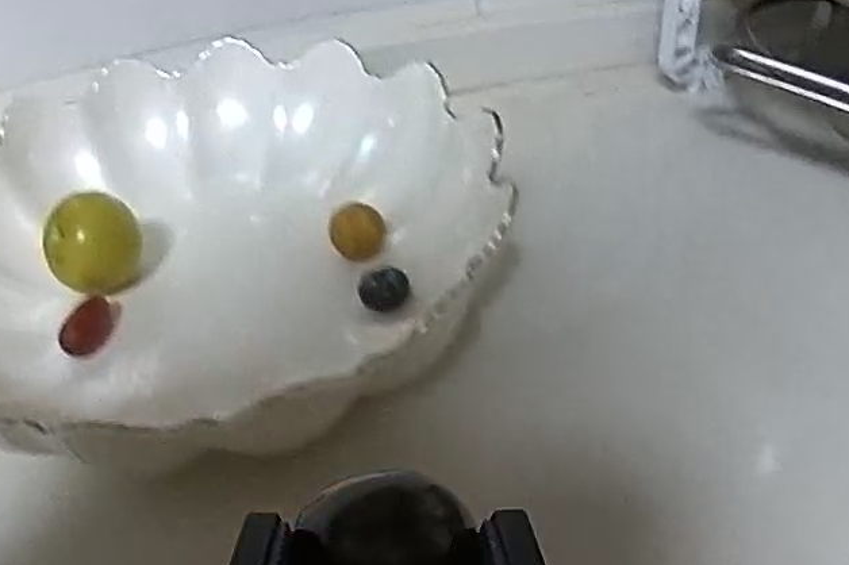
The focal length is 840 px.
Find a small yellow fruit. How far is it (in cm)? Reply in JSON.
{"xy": [89, 238], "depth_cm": 36.2}
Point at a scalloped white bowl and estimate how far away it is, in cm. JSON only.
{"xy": [248, 341], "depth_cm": 36.1}
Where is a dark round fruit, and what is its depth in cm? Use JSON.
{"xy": [383, 554], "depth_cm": 11.3}
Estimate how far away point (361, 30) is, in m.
0.50
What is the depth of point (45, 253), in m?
0.37
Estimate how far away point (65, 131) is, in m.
0.43
